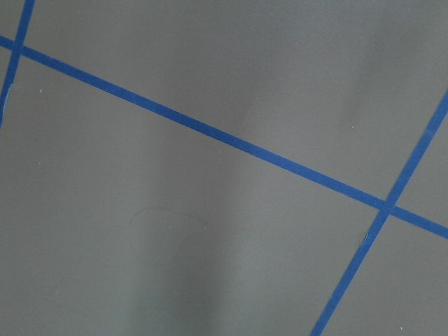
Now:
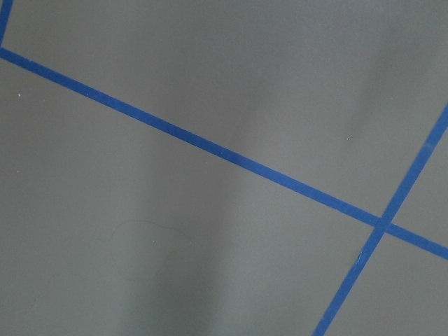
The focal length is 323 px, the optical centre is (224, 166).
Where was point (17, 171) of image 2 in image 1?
[39, 163]
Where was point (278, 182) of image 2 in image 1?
[288, 169]
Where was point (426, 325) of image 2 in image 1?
[429, 302]
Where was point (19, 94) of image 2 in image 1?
[41, 90]
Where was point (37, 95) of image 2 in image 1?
[58, 91]
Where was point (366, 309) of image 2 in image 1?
[372, 288]
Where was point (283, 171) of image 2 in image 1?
[292, 159]
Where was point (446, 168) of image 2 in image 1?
[445, 152]
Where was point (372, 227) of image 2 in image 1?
[377, 210]
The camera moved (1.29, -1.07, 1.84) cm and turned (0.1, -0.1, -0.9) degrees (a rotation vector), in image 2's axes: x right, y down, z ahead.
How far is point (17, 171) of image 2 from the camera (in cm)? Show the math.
Same point in image 1: (39, 163)
Lens distortion: small
With the camera's turn undone = (39, 163) rotated by (-0.1, 0.1, 0.9) degrees = (40, 161)
Parallax in x = 40 - 17 = 23 px
Pixels from centre = 40 - 224 = -184 px
Depth = (focal length * move right - pixels from centre * move ahead) / parallax = (323 * 1.29 - (-184) * 1.84) / 23 = (416.67 - (-338.56)) / 23 = 755.23 / 23 = 32.8 cm
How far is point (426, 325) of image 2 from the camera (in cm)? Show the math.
Same point in image 1: (429, 302)
Lens distortion: small
With the camera's turn undone = (429, 302) rotated by (-0.1, 0.1, 0.9) degrees = (428, 306)
Parallax in y = 306 - 325 = -19 px
Pixels from centre = 306 - 166 = 140 px
Depth = (focal length * move down - pixels from centre * move ahead) / parallax = (323 * (-1.07) - 140 * 1.84) / (-19) = (-345.61 - 257.6) / (-19) = -603.21 / (-19) = 31.7 cm
